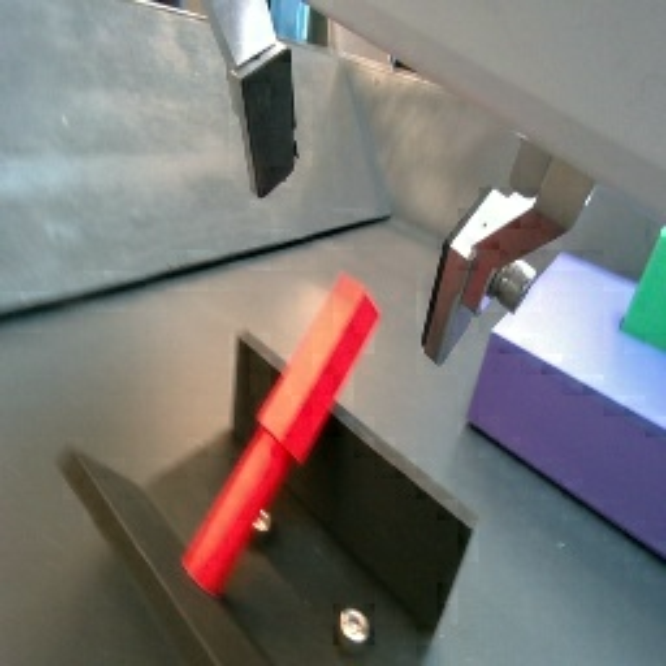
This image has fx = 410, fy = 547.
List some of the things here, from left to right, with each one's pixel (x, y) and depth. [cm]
red plastic peg: [292, 417]; 14.7 cm
black metal bracket: [355, 526]; 16.8 cm
purple block: [581, 399]; 21.9 cm
green block: [643, 318]; 27.7 cm

